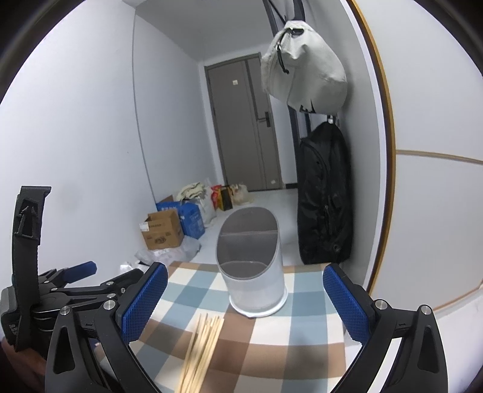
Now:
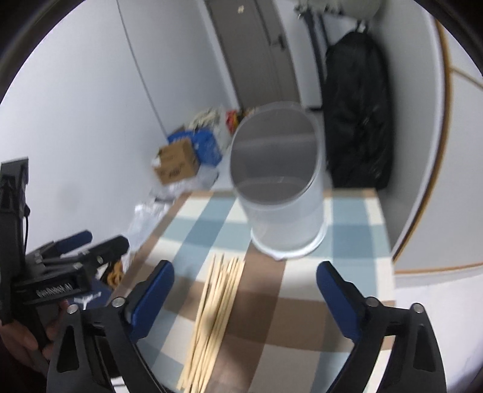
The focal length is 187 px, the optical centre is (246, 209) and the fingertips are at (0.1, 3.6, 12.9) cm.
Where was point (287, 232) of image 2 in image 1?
[256, 298]
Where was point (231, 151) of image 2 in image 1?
[218, 239]
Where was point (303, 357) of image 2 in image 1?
[270, 383]
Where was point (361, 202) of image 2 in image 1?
[318, 274]
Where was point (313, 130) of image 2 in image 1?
[276, 226]
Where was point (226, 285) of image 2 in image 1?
[209, 335]
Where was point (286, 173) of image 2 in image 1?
[255, 258]
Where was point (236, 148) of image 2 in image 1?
[222, 238]
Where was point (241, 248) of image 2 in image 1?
[221, 310]
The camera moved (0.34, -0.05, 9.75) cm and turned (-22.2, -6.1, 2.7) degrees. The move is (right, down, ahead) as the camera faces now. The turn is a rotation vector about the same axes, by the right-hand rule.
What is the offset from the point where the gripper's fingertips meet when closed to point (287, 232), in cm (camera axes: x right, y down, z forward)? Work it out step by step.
Same point in image 1: (256, 298)
Lens distortion: too large to triangulate
Depth by eye ≈ 21.2 cm
Right of the camera = (x - centre x) * depth / focal length = (287 - 246) * 21.2 / 187 = 4.6 cm
Down from the camera = (y - centre y) * depth / focal length = (232 - 209) * 21.2 / 187 = 2.6 cm
Offset = (right, down, depth) - fingertips = (4.6, 2.6, 21.2) - (0.1, 3.6, 12.9) = (4.5, -1.0, 8.3) cm
If I closed now, would that point be between the fingertips? no
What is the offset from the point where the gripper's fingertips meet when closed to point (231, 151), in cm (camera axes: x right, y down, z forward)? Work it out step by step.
Same point in image 1: (218, 239)
Lens distortion: too large to triangulate
Depth by eye ≈ 22.4 cm
Right of the camera ≈ -1.9 cm
Down from the camera ≈ -7.2 cm
Offset = (right, down, depth) - fingertips = (-1.9, -7.2, 22.4) - (0.1, 3.6, 12.9) = (-2.0, -10.8, 9.5) cm
If I closed now, would that point be between the fingertips? no
